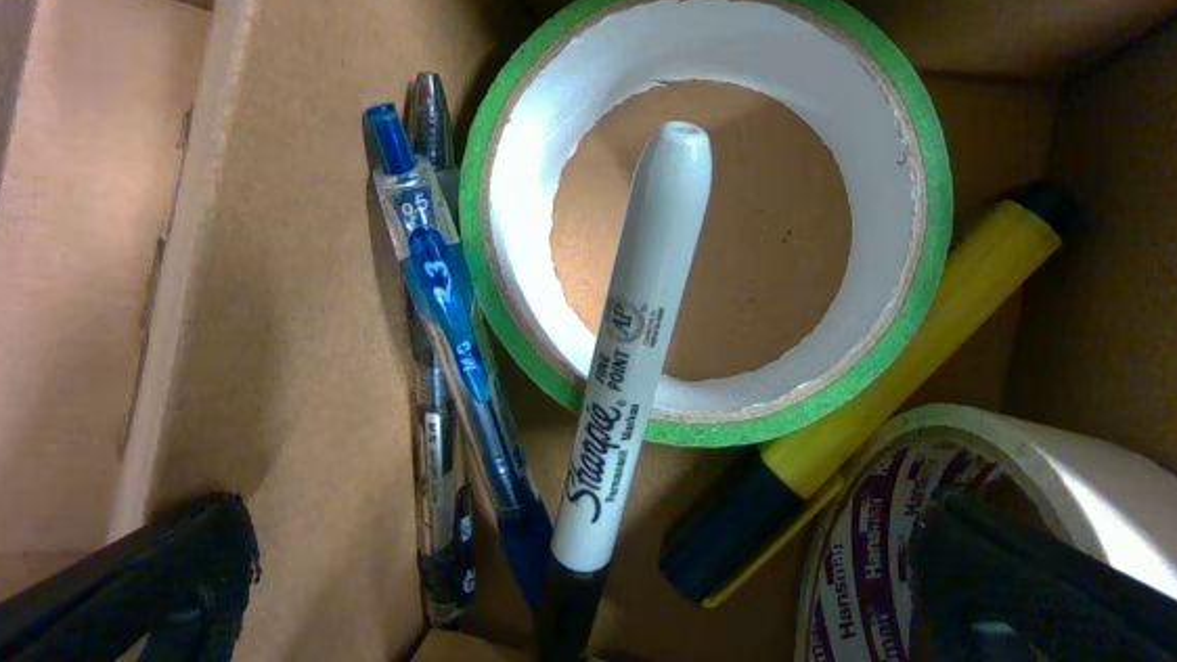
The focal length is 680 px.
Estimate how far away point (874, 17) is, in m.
0.142
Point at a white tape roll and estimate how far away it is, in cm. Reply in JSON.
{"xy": [1111, 503], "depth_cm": 9.1}
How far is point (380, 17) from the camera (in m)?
0.112
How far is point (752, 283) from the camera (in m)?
0.165
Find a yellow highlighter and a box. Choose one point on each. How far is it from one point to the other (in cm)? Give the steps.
Yellow highlighter: pixel (786, 480), depth: about 14.4 cm
Box: pixel (166, 378), depth: about 8.4 cm
Gap across the image: about 9.9 cm
Depth gap = 14.4 - 8.4 = 6.0 cm
Distance = sqrt(gap across the image^2 + depth gap^2) = sqrt(9.9^2 + 6.0^2) = 11.6 cm
